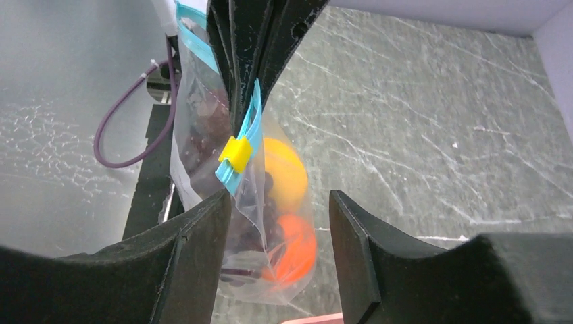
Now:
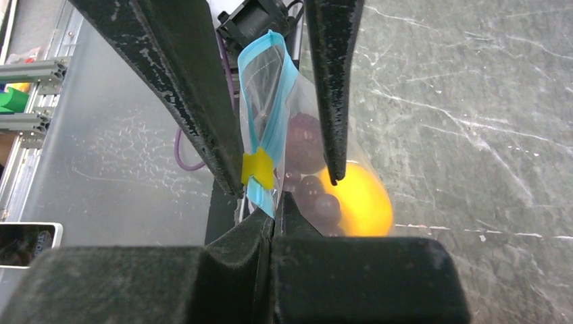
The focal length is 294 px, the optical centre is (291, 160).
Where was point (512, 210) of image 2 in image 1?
[391, 217]
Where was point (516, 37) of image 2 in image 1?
[394, 96]
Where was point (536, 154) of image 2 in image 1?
[405, 178]
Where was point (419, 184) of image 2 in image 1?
[328, 195]
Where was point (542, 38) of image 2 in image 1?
[408, 100]
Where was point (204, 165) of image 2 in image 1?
[129, 165]
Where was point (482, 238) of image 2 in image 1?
hidden
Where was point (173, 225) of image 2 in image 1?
[81, 226]
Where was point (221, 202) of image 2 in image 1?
[145, 203]
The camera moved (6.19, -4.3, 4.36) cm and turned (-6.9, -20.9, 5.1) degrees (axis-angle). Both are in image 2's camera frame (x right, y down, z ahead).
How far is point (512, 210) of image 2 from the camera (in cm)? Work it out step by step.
Match in image 1: (391, 217)
Lens distortion: small
Corrected for the turn = (391, 217) rotated by (6.9, 20.9, -5.1) degrees = (536, 173)
Disparity in y = 173 - 210 = -37 px
Pixels from centre = 173 - 160 = 13 px
Depth = (focal length * move down - pixels from centre * move ahead) / disparity = (294 * (-4.3) - 13 * 4.36) / (-37) = (-1264.2 - 56.68) / (-37) = -1320.88 / (-37) = 35.7 cm
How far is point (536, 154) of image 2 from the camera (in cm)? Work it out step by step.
Match in image 1: (405, 178)
Lens distortion: small
Corrected for the turn = (405, 178) rotated by (6.9, 20.9, -5.1) degrees = (557, 124)
Disparity in y = 124 - 154 = -30 px
Pixels from centre = 124 - 160 = -36 px
Depth = (focal length * move down - pixels from centre * move ahead) / disparity = (294 * (-4.3) - (-36) * 4.36) / (-30) = (-1264.2 - (-156.96)) / (-30) = -1107.24 / (-30) = 36.9 cm
